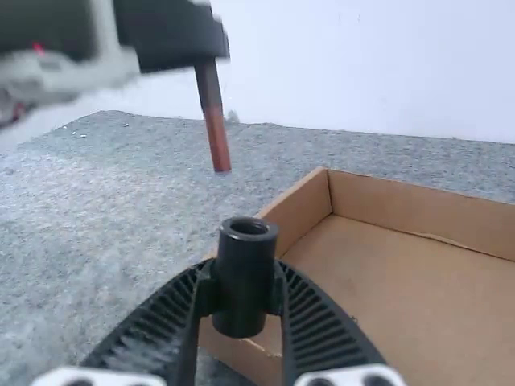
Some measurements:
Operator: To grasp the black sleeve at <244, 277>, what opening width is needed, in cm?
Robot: 1.9 cm.
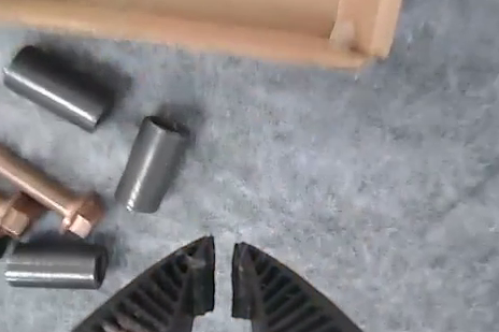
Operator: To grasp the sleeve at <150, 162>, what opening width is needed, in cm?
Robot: 1.9 cm.
